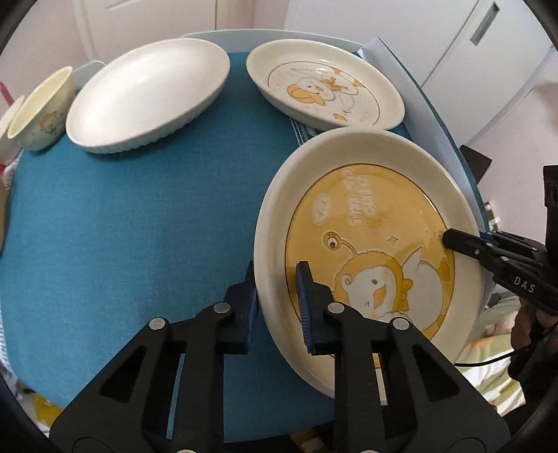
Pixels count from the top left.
1. So how far away from us is pixel (406,288) in this picture? Give it in millimeters. Return JSON.
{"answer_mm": 137}
2. Of pixel (204,158) and pixel (153,211), which sits deeper in the scene? Return JSON.
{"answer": "pixel (204,158)"}
3. dist pixel (361,120) to pixel (392,138)? Give it in millimeters. Return JSON.
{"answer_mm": 78}
4. Quick one: pixel (361,120) or pixel (250,139), which is farther out from the camera? Return JSON.
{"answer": "pixel (361,120)"}
5. camera to pixel (392,138) distance pls
Give it in millimeters. Return JSON.
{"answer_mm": 144}
6. How far away from the viewer does pixel (195,232) sit? Give it in millimeters. Return JSON.
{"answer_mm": 131}
